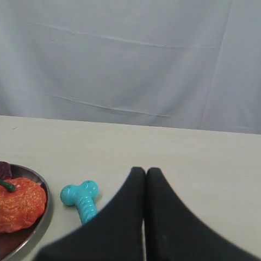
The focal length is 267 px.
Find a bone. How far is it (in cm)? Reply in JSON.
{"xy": [80, 198], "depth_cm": 40.5}
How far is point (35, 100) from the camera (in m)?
1.15
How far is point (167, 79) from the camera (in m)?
1.05
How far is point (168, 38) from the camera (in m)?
0.98
